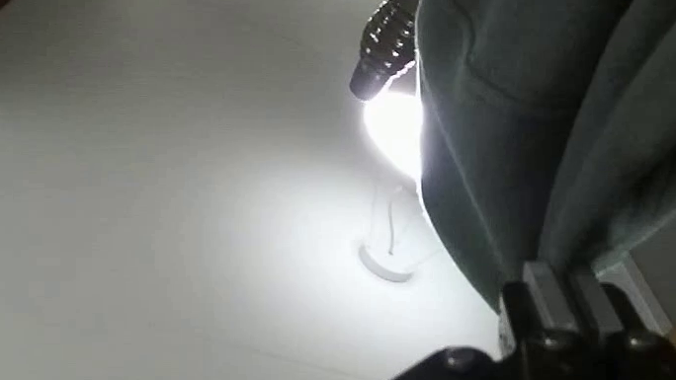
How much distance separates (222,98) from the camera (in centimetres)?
266.0

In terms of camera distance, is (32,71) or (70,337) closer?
(70,337)

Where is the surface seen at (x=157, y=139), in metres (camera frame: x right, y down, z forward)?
(-0.560, -0.156, 2.254)

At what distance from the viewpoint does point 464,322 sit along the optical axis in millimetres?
2148

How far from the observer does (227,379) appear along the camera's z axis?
158.5cm

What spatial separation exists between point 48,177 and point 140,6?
4.315 ft

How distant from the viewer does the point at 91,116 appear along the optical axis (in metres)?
2.199

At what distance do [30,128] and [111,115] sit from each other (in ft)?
0.879

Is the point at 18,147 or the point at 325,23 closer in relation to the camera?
the point at 18,147

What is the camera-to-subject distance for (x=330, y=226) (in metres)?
2.267

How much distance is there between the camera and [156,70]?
2.606 meters

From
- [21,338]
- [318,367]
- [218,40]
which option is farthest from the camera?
[218,40]

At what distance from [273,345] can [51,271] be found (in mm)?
533

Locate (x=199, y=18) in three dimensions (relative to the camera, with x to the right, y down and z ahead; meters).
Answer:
(-0.601, -0.761, 3.167)

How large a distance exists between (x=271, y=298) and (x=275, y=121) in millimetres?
1006

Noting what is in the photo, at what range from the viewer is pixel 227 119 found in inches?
100.36

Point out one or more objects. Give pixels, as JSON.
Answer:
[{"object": "hoodie", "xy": [598, 57]}]

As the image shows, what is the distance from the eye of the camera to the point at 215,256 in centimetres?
191.3
